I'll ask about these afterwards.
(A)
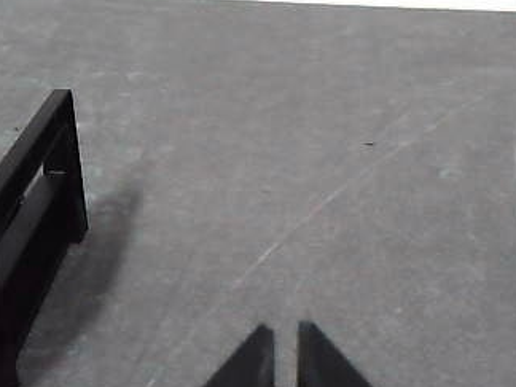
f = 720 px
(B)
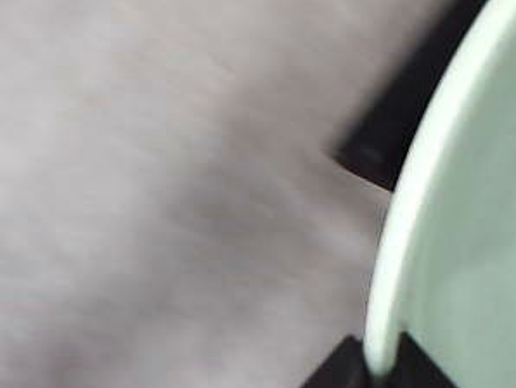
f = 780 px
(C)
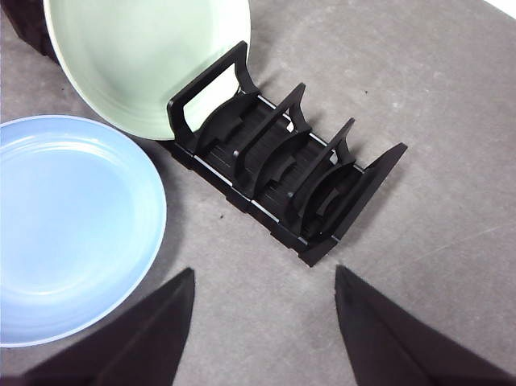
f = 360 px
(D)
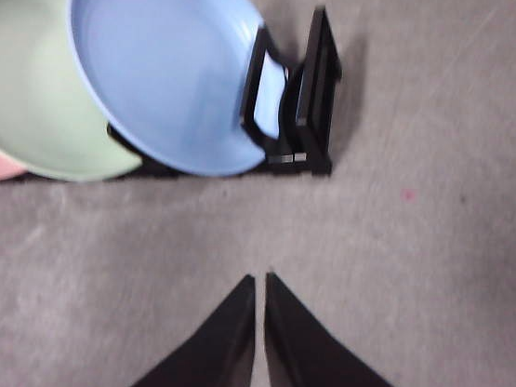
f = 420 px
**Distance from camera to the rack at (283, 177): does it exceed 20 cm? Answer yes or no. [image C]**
Yes.

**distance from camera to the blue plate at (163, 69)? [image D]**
The camera is 34.0 cm from the blue plate at (163, 69).

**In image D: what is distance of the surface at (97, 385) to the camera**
The surface at (97, 385) sits about 33.9 cm away.

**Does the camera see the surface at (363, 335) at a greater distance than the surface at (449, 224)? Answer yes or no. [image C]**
No.

